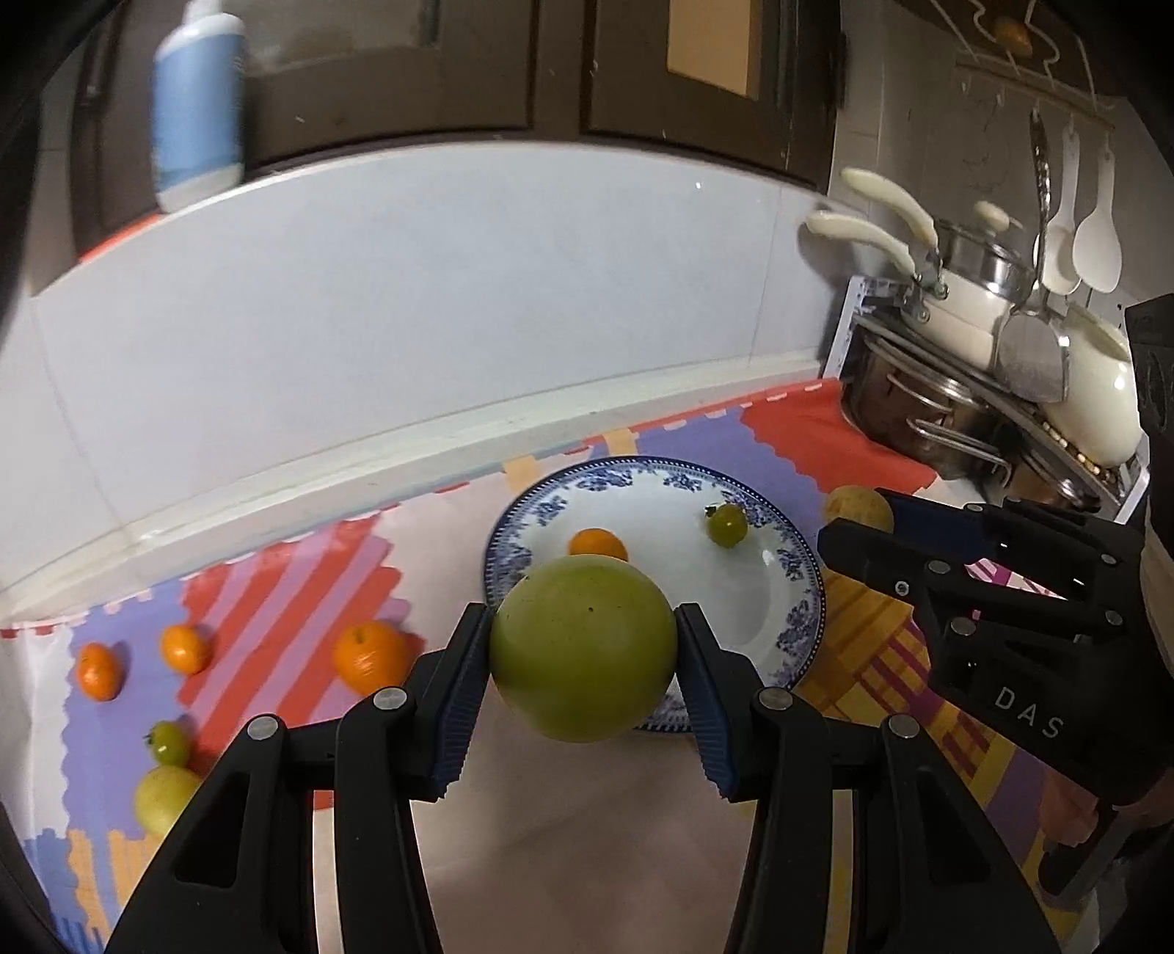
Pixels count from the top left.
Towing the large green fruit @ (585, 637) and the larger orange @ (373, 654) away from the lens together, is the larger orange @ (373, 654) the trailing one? No
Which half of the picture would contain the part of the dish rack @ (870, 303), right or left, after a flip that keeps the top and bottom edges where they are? Left
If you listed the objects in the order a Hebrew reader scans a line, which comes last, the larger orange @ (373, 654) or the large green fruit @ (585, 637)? The larger orange
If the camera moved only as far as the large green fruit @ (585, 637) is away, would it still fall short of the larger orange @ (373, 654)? Yes
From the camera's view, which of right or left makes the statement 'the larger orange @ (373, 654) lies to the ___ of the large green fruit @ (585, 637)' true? Left
